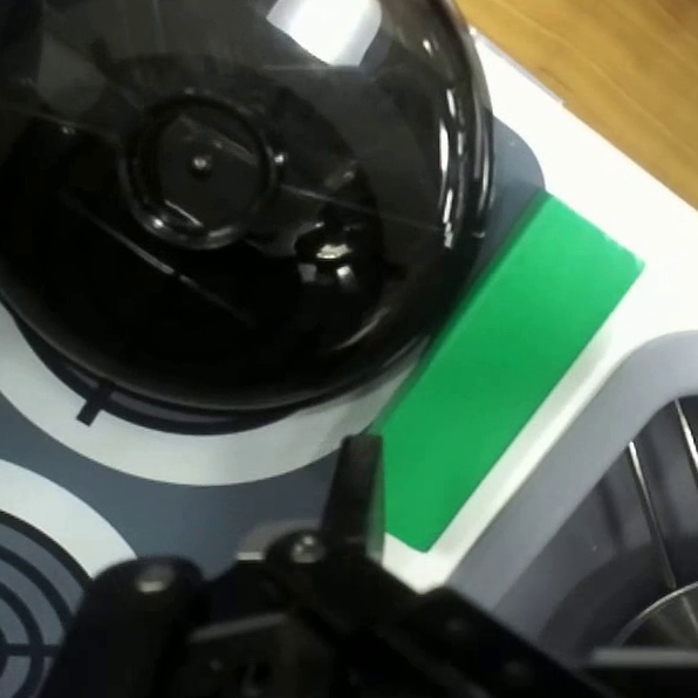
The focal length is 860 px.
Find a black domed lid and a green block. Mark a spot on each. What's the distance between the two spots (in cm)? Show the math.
Black domed lid: at (214, 145), depth: about 18.3 cm
Green block: at (542, 298), depth: about 19.7 cm
Offset across the image: about 7.8 cm
Depth offset = 19.7 - 18.3 = 1.4 cm
Total distance = sqrt(offset across the image^2 + depth offset^2) = sqrt(7.8^2 + 1.4^2) = 7.9 cm
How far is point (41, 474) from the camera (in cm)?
21.9
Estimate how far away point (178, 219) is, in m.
0.186
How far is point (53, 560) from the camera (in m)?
0.226
